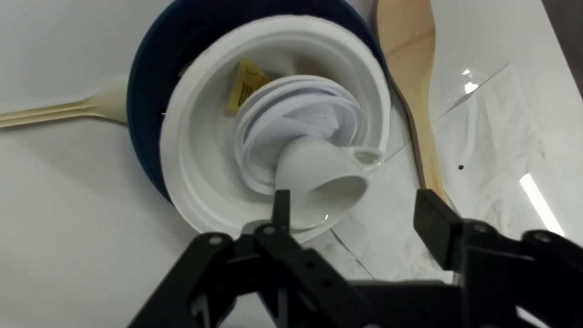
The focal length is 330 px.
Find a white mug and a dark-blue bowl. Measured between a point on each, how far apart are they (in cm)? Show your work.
White mug: at (324, 171), depth ≈ 19.9 cm
Dark-blue bowl: at (195, 21), depth ≈ 20.5 cm
Gap across the image ≈ 12.1 cm
Depth gap = 20.5 − 19.9 = 0.6 cm
Total distance = √(gap across the image² + depth gap²) = √(12.1² + 0.6²) = 12.1 cm
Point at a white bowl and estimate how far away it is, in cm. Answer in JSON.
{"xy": [296, 44], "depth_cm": 19.8}
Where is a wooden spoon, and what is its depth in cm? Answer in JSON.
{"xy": [406, 25], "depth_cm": 27.9}
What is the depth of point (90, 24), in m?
0.234
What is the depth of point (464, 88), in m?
0.315
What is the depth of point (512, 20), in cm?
30.7
